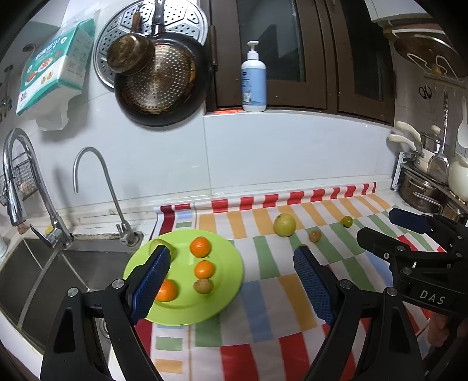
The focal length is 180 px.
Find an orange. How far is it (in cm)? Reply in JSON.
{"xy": [200, 246], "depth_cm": 31.7}
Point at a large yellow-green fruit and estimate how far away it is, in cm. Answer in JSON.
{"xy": [285, 222], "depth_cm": 36.1}
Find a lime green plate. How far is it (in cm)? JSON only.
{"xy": [192, 307], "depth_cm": 23.2}
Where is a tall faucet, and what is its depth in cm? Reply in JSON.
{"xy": [129, 237], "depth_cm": 38.5}
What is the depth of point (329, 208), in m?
0.459
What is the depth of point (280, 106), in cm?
44.5
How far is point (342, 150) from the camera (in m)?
0.454
